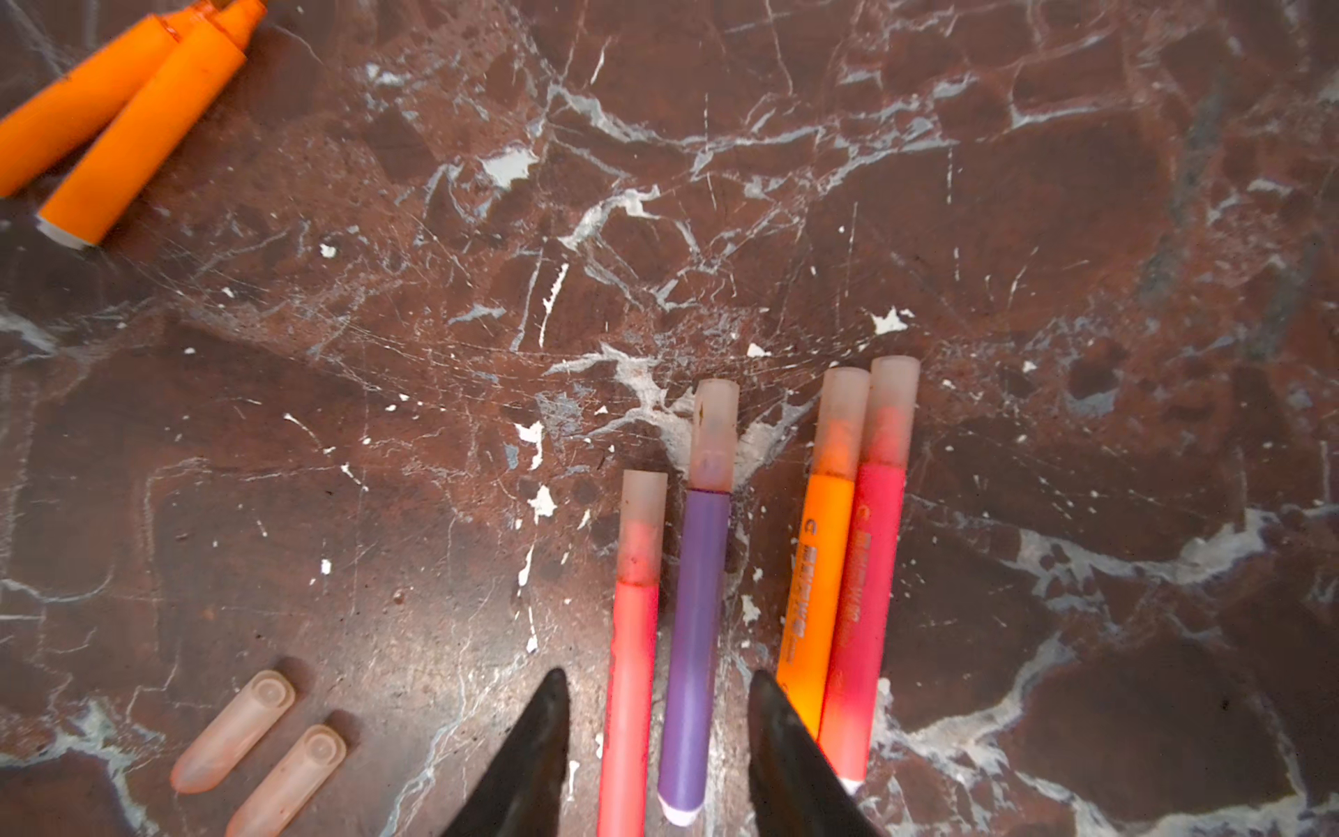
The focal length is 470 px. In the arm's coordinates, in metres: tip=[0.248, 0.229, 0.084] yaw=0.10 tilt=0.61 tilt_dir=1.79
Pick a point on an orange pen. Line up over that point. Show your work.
Orange pen: pixel (816, 582)
Where the gripper would land: (663, 610)
Offset right in the picture ≈ 0.050 m
Offset up in the picture ≈ 0.009 m
Picture right, in the arm's axes = (cos(yaw), sin(yaw)) = (cos(0.10), sin(0.10)) = (0.995, 0.100)
Picture up, in the arm's axes = (-sin(yaw), cos(yaw)) = (-0.100, 0.995)
Move = offset right × picture right + offset up × picture up = 0.050 × (0.995, 0.100) + 0.009 × (-0.100, 0.995) = (0.049, 0.014) m
Goal = tip + move = (0.248, 0.229) + (0.049, 0.014) = (0.297, 0.243) m
Distance to move = √(0.049² + 0.014²) = 0.051 m
Lined up before the move (within 0.02 m)? 0.051 ≥ 0.02, so no
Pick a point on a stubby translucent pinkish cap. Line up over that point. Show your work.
Stubby translucent pinkish cap: pixel (895, 373)
Where the gripper would land: (663, 610)
Offset right in the picture ≈ 0.080 m
Offset up in the picture ≈ 0.074 m
Picture right, in the arm's axes = (cos(yaw), sin(yaw)) = (cos(0.10), sin(0.10)) = (0.995, 0.100)
Picture up, in the arm's axes = (-sin(yaw), cos(yaw)) = (-0.100, 0.995)
Move = offset right × picture right + offset up × picture up = 0.080 × (0.995, 0.100) + 0.074 × (-0.100, 0.995) = (0.072, 0.082) m
Goal = tip + move = (0.248, 0.229) + (0.072, 0.082) = (0.320, 0.311) m
Distance to move = √(0.072² + 0.082²) = 0.109 m
Lined up before the move (within 0.02 m)? 0.109 ≥ 0.02, so no
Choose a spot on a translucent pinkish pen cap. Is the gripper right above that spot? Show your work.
Translucent pinkish pen cap: pixel (262, 702)
Where the gripper would land: (663, 610)
Offset right in the picture ≈ -0.137 m
Offset up in the picture ≈ -0.030 m
Picture right, in the arm's axes = (cos(yaw), sin(yaw)) = (cos(0.10), sin(0.10)) = (0.995, 0.100)
Picture up, in the arm's axes = (-sin(yaw), cos(yaw)) = (-0.100, 0.995)
Move = offset right × picture right + offset up × picture up = -0.137 × (0.995, 0.100) + (-0.030) × (-0.100, 0.995) = (-0.133, -0.044) m
Goal = tip + move = (0.248, 0.229) + (-0.133, -0.044) = (0.115, 0.185) m
Distance to move = √((-0.133)² + (-0.044)²) = 0.140 m
Lined up (within 0.02 m)? 0.140 ≥ 0.02, so no
